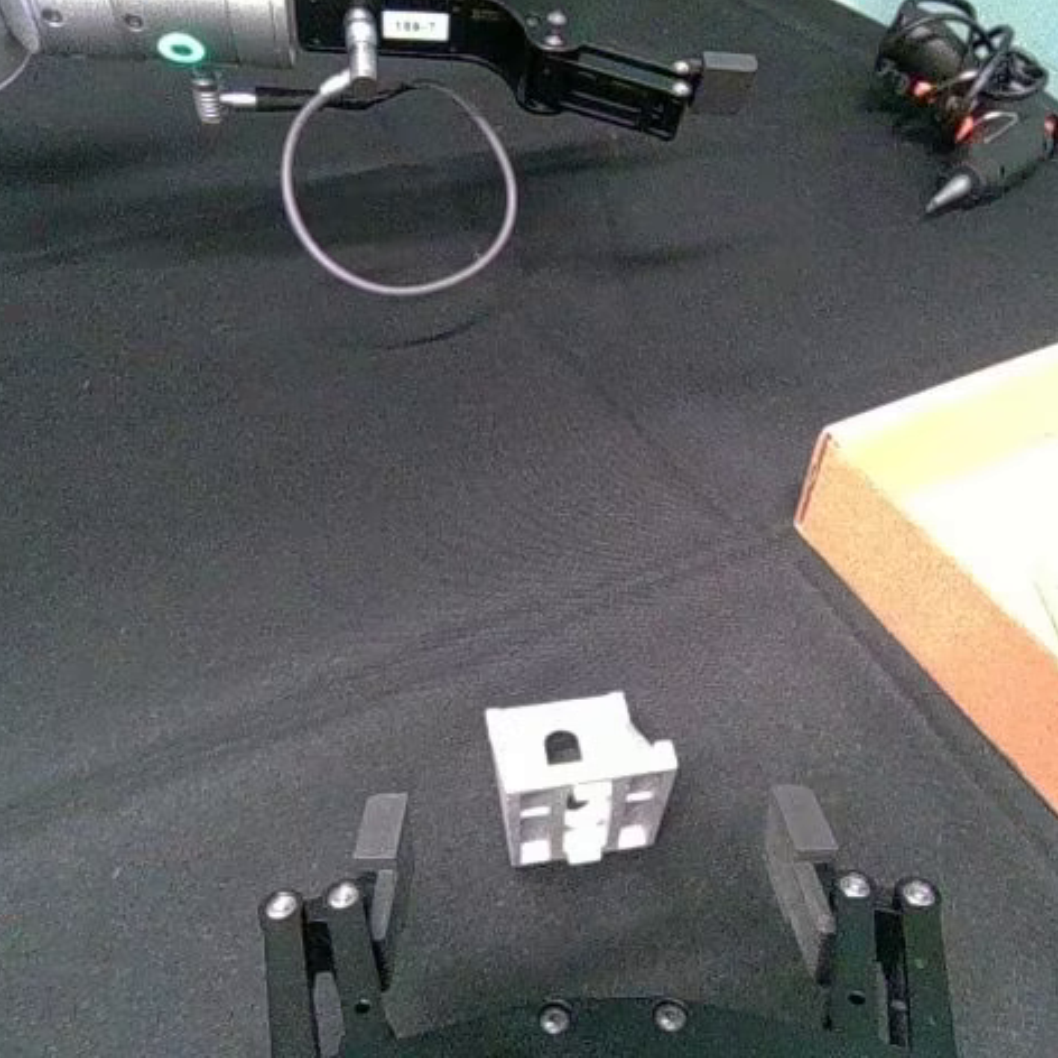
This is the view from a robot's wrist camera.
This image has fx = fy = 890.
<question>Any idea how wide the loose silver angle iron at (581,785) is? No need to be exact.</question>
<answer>4 cm</answer>
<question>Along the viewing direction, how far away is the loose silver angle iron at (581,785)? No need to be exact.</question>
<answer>17 cm</answer>
